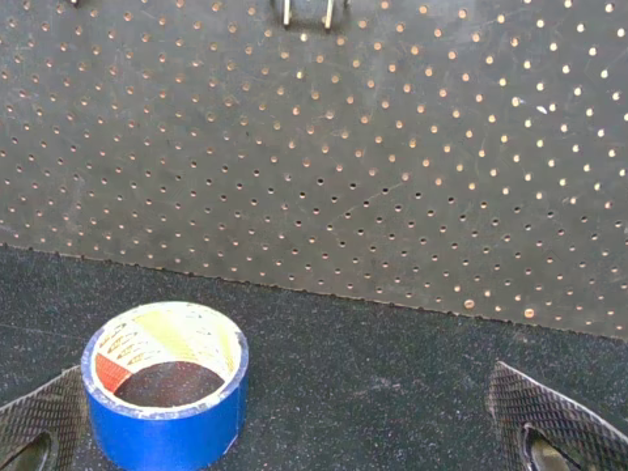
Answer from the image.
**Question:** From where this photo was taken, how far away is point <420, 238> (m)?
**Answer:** About 0.355 m from the camera.

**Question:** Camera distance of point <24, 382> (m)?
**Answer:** The camera is 0.263 m from point <24, 382>.

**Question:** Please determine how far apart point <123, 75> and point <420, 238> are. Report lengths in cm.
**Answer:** Just about 26.4 cm.

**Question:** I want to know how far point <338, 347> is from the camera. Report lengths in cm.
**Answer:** Around 32.9 cm.

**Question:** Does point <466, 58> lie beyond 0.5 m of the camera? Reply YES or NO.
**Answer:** NO

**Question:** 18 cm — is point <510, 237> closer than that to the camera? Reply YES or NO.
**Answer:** NO

